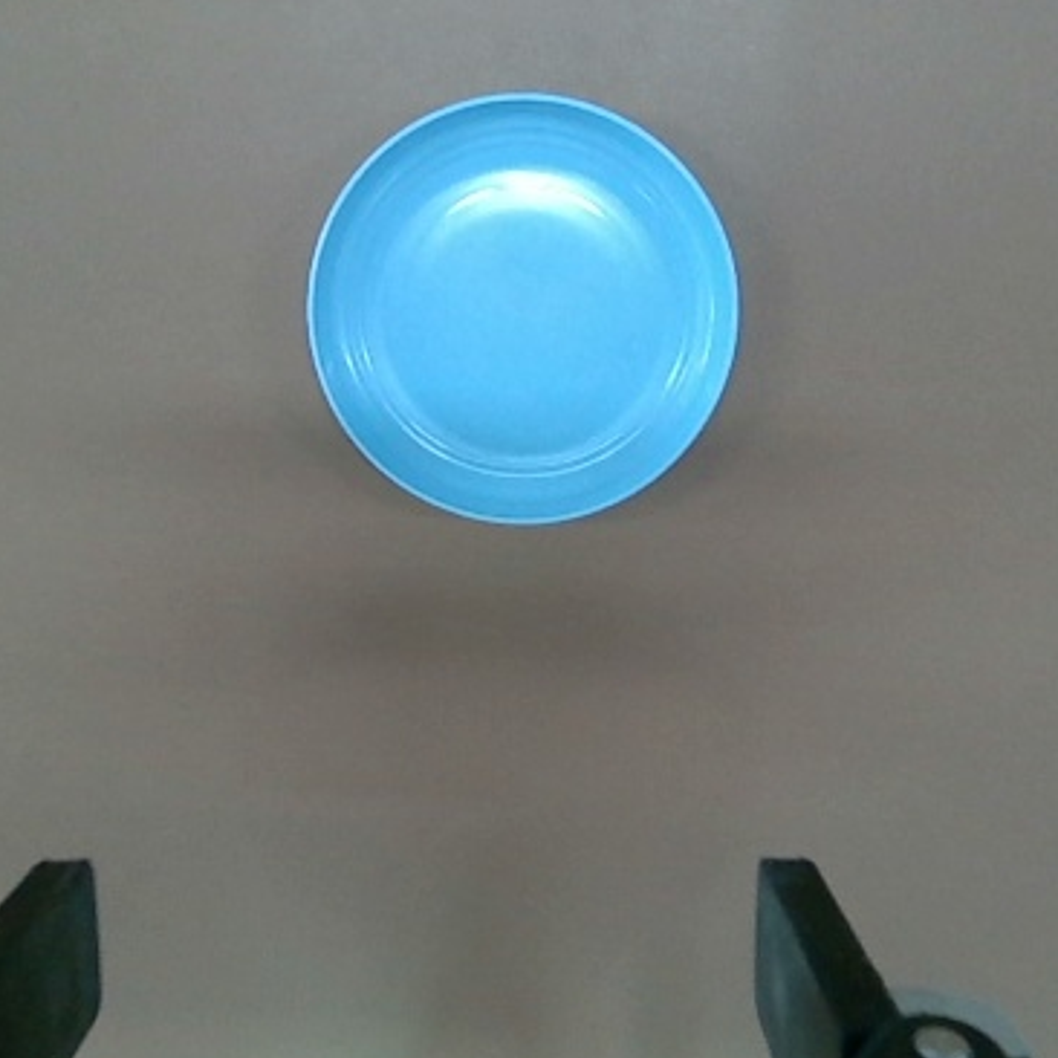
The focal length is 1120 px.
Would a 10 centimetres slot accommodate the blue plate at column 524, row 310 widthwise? nope
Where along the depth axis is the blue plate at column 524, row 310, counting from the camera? 53.3 centimetres
